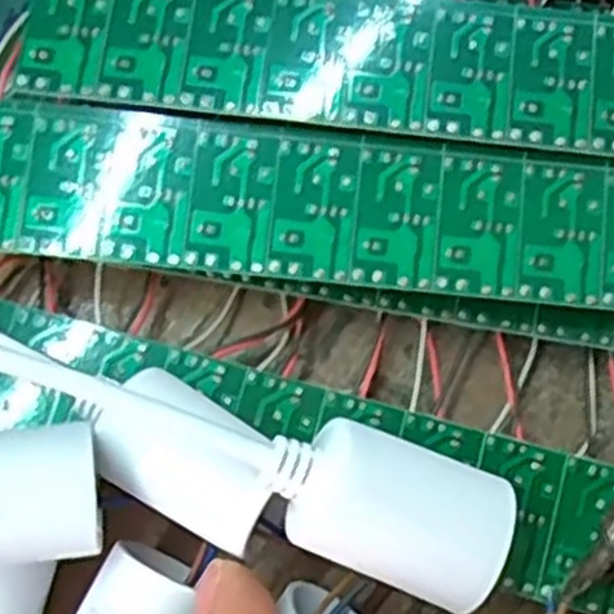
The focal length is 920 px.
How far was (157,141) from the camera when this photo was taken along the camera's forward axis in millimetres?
233

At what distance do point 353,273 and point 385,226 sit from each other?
14 mm

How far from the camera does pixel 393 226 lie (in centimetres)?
22.6

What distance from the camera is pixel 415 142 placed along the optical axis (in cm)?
22.8

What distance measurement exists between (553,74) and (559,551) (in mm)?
117

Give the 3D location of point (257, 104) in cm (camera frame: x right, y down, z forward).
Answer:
(-1.2, -5.0, 22.8)

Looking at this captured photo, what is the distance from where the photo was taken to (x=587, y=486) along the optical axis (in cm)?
22.1

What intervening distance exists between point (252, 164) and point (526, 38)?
7.6 cm

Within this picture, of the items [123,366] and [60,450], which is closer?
[60,450]

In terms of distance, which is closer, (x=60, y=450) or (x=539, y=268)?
(x=60, y=450)

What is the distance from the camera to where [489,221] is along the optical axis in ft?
0.737

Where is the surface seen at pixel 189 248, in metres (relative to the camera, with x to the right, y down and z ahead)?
(-0.029, -0.014, 0.228)

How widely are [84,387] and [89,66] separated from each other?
9.0 cm

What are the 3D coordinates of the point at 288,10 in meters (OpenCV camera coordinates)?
(-0.005, -0.075, 0.235)

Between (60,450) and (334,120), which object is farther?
(334,120)

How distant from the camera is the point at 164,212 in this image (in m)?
0.230

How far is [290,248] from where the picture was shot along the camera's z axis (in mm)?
227

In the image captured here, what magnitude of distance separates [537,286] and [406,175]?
0.139 ft

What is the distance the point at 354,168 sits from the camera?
0.229 meters

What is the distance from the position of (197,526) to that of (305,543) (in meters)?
0.029

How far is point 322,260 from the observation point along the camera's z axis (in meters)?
0.225
